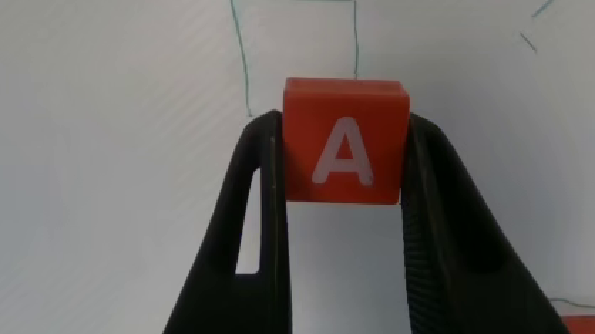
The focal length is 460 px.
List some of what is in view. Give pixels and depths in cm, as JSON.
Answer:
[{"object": "block", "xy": [342, 141], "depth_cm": 10.9}]

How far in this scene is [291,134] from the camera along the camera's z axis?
10.9 centimetres

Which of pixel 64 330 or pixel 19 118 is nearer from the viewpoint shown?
pixel 19 118

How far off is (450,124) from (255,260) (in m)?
0.106

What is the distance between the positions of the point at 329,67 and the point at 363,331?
4.93 inches

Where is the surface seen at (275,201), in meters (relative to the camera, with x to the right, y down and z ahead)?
(-0.004, 0.007, 0.095)

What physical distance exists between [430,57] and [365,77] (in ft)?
0.090

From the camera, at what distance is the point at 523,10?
0.581 feet

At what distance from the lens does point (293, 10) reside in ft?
0.585

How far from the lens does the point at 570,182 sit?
0.650 ft

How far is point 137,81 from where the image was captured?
0.187 m

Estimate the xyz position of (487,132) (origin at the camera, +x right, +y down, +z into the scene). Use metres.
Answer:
(0.080, -0.014, 0.192)

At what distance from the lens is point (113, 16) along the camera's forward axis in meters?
0.180

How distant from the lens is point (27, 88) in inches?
7.42

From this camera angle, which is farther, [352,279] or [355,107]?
[352,279]

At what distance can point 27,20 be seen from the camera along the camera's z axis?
181 mm

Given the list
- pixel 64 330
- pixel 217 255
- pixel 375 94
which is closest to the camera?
pixel 217 255
